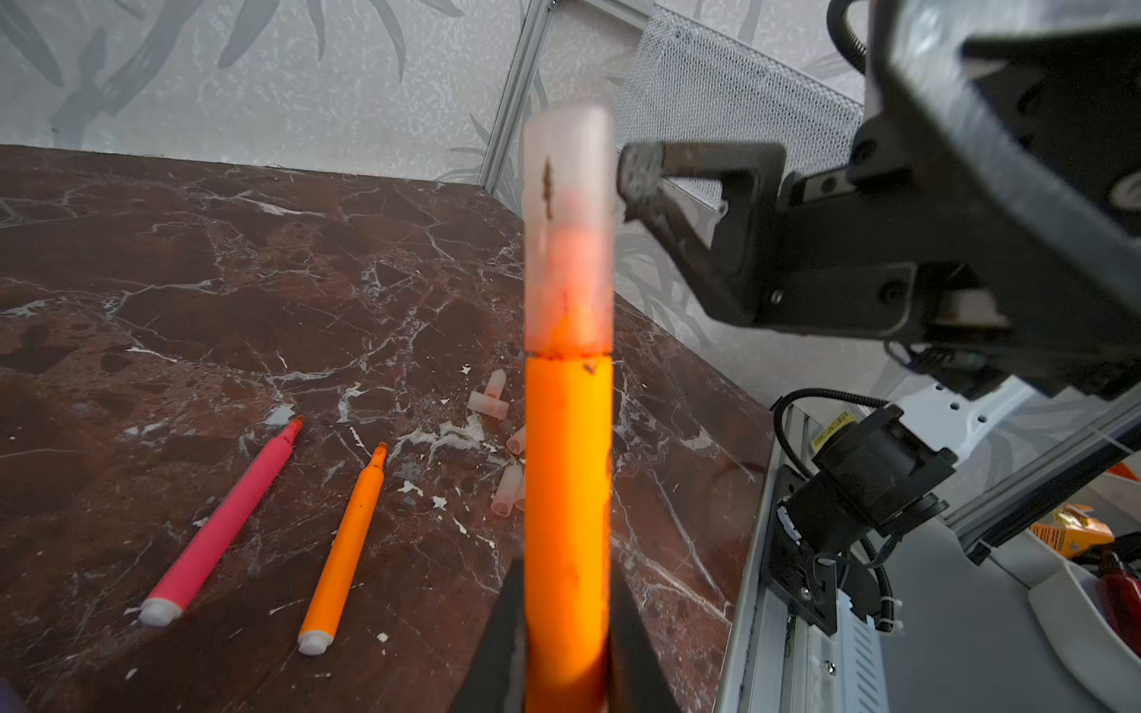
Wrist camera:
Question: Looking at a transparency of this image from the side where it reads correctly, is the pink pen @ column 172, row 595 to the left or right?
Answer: Left

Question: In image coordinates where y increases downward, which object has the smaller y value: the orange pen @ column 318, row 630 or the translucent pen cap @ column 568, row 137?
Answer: The translucent pen cap

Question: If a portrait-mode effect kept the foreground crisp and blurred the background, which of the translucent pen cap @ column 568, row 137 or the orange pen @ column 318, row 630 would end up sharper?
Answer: The translucent pen cap

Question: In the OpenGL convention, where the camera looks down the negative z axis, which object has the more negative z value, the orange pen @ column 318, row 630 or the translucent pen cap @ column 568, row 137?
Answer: The orange pen

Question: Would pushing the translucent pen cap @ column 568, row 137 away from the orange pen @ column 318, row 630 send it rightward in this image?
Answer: Yes

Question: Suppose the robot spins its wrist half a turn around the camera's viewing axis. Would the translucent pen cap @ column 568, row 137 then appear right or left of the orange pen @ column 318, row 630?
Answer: Left

